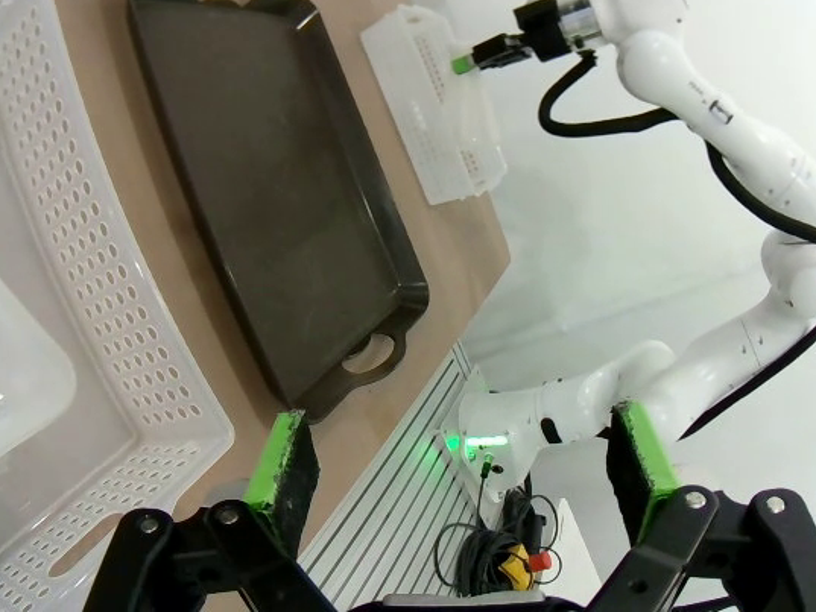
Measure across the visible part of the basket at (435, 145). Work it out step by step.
Physical size ≈ 28.3 cm
Opposite edges: (400, 6), (476, 195)
Size in pixels = √((476 − 400)² + (195 − 6)²) = 204 px
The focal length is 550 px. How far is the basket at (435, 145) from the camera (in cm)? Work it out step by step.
Distance from the camera = focal length × physical size ÷ size in pixels = 550 × 28.3 ÷ 204 = 76.3 cm
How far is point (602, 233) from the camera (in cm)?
170.2
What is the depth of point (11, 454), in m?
0.210
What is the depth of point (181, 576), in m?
0.085
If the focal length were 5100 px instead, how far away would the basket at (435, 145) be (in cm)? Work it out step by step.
Distance from the camera = focal length × physical size ÷ size in pixels = 5100 × 28.3 ÷ 204 = 707.5 cm
